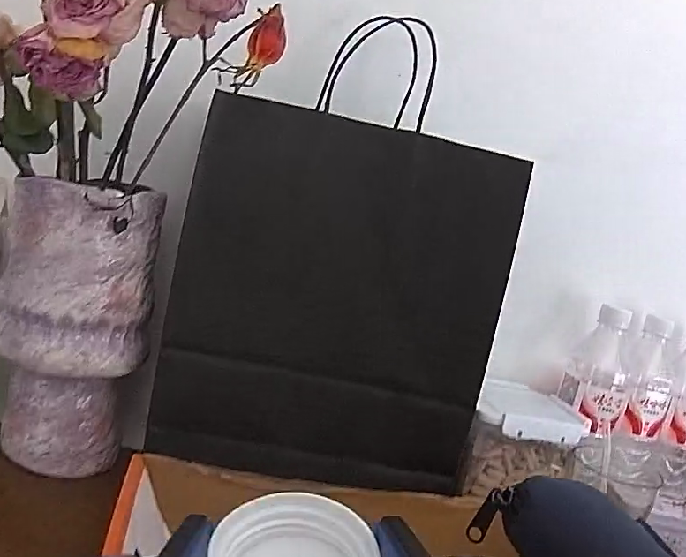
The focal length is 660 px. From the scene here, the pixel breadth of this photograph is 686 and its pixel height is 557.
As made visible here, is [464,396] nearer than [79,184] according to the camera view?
No

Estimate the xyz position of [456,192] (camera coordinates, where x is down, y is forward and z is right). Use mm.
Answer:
(-66, 492, 85)

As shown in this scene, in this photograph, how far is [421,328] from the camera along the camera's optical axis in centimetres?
50.1

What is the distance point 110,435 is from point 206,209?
0.21 meters

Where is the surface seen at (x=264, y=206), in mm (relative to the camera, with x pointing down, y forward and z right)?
(-54, 484, -57)

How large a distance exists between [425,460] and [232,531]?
403 millimetres

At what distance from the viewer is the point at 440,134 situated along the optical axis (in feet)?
1.95

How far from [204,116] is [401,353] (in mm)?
266

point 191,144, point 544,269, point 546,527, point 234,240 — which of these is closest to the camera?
point 546,527

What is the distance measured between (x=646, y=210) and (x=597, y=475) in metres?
0.28

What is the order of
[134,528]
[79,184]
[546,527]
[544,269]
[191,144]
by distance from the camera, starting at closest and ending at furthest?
[546,527], [134,528], [79,184], [191,144], [544,269]

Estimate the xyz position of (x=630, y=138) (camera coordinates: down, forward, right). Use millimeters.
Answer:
(-149, 618, 292)

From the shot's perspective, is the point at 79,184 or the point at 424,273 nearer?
the point at 79,184

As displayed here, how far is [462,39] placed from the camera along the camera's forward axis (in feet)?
1.92

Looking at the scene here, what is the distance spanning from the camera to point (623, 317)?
0.59m

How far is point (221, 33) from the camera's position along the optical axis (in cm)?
55.5

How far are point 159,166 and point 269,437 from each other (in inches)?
10.06

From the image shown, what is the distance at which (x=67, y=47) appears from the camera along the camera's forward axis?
0.35 m

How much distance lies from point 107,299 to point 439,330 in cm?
25.1

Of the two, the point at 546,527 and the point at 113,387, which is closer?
the point at 546,527

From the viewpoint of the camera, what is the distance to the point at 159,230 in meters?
0.51

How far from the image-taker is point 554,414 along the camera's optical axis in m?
0.55

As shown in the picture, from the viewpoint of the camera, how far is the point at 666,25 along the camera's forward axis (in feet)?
1.99
